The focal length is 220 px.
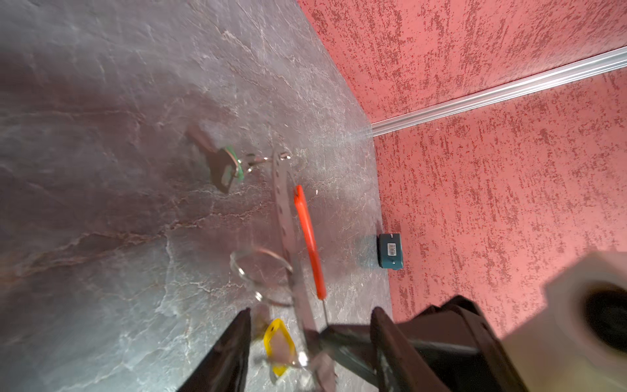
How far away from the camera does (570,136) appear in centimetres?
57.8

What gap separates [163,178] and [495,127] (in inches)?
33.27

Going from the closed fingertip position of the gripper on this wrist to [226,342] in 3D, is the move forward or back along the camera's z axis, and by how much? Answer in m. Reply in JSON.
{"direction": "back", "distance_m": 0.020}

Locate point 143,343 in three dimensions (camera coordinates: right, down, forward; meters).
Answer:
(-0.088, 0.073, 0.116)

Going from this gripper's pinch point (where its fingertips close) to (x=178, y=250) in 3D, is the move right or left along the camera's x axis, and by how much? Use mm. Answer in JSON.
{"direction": "left", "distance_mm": 82}

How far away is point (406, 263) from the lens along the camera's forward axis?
729 millimetres

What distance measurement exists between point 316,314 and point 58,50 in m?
0.292

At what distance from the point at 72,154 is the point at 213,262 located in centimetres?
9.3

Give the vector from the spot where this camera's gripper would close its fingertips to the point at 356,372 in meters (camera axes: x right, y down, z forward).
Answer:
(0.025, 0.038, 0.023)

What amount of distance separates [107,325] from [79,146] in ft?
0.263

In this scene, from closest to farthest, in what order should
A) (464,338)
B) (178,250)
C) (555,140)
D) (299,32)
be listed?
1. (464,338)
2. (178,250)
3. (299,32)
4. (555,140)

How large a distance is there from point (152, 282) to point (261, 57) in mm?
225

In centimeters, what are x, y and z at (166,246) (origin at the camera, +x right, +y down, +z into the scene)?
(-8.6, 2.9, 13.2)

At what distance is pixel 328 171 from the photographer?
36.9 centimetres

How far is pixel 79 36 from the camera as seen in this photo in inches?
4.30

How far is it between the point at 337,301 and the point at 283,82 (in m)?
0.297

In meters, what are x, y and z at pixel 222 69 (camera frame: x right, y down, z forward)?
(-0.076, -0.101, 0.190)

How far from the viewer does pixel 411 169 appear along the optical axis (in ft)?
2.478

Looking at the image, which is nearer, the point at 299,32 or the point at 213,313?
the point at 213,313

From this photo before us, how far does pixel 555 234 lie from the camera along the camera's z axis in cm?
56.8

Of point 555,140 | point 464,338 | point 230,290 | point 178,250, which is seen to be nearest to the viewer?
point 464,338

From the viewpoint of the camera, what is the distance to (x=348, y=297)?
371mm

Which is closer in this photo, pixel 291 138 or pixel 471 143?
pixel 291 138

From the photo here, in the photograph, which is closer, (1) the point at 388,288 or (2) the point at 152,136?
(2) the point at 152,136

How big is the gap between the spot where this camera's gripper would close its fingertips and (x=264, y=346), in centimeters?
12.6

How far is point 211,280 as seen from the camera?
0.154 metres

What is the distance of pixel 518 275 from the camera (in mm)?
593
